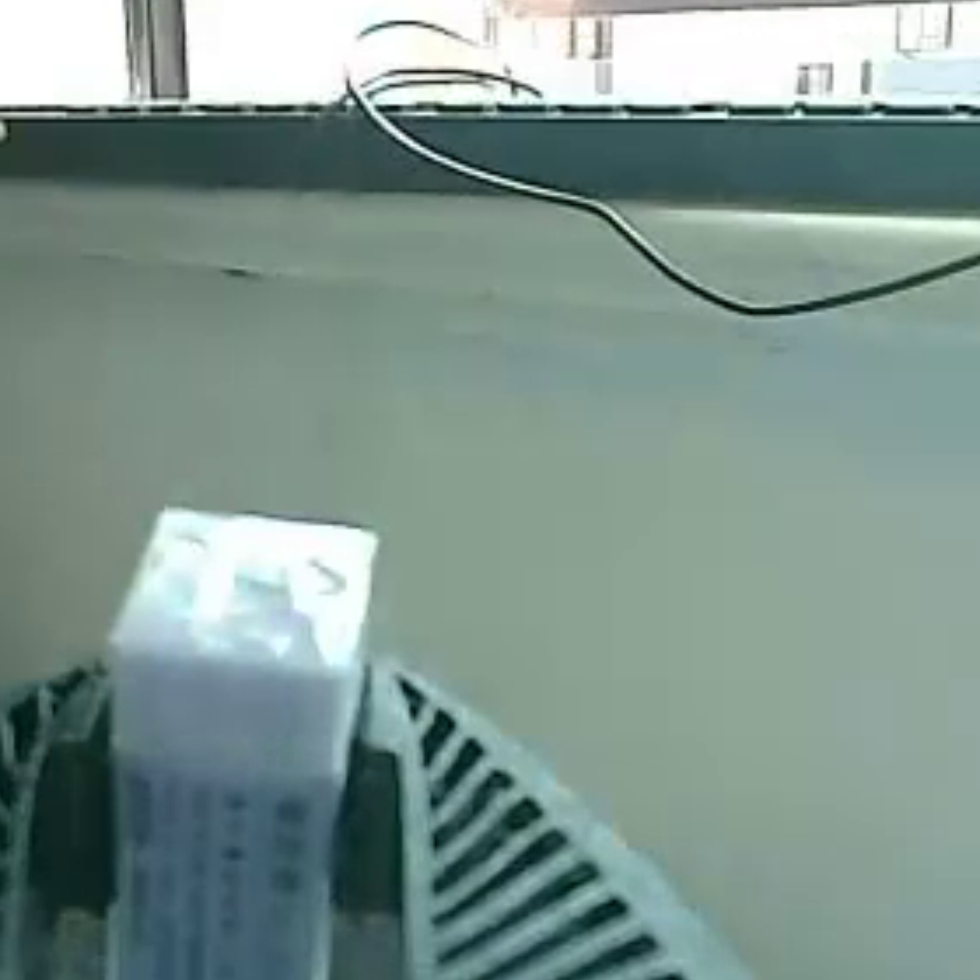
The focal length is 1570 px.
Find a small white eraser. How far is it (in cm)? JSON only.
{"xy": [232, 659], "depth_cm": 11.2}
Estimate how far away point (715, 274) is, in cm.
38.0
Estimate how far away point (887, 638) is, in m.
0.420
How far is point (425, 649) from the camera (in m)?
0.534
